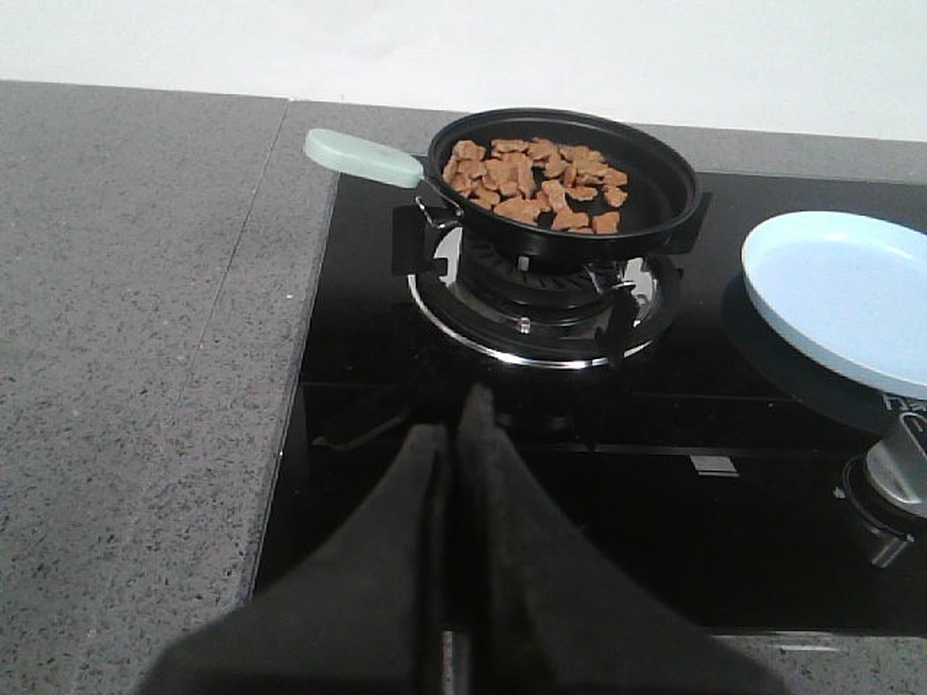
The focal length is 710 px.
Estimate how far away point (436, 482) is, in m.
0.101
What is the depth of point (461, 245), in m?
0.457
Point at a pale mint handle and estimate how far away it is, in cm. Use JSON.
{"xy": [364, 154], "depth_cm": 36.1}
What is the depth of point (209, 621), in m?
0.286
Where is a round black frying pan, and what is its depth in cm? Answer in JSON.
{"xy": [558, 180], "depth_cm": 45.6}
